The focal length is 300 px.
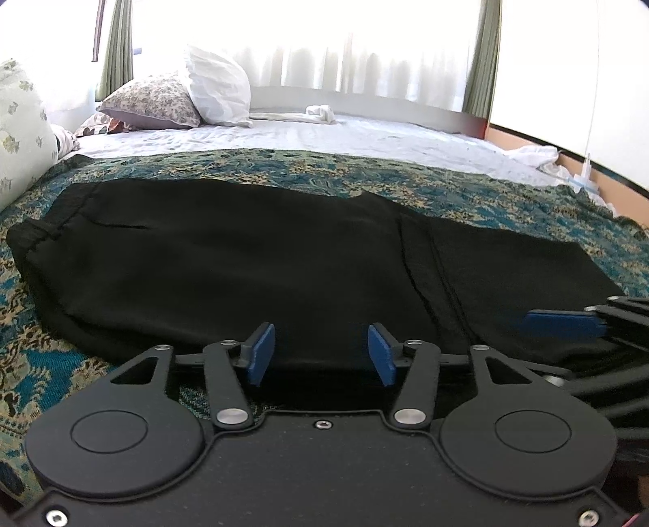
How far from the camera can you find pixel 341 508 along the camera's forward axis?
0.118 feet

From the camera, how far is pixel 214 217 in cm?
24.7

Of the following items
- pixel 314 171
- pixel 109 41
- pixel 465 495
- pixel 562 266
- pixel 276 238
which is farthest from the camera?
pixel 109 41

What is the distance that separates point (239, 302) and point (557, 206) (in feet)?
2.38

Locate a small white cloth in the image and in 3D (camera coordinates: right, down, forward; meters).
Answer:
[321, 114], at (-0.009, -0.607, 1.206)

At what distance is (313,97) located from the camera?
60.28 inches

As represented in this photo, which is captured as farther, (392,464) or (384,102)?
(384,102)

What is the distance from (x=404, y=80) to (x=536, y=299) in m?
1.72

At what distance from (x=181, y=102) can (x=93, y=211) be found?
0.90m

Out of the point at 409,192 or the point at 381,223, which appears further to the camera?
the point at 409,192

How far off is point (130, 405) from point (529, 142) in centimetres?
172.5

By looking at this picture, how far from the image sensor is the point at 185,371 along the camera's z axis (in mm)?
88

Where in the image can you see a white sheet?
(365, 138)

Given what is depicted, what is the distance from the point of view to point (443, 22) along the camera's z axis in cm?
134.1

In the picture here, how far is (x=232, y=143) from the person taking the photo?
2.232 feet

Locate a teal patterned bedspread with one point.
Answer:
[467,191]

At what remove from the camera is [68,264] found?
0.17 meters

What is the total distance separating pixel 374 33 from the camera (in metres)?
1.38

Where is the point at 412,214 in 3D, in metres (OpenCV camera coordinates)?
(0.103, -0.047, 0.337)

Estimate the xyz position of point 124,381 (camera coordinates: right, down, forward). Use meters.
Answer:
(-0.059, 0.037, 0.070)
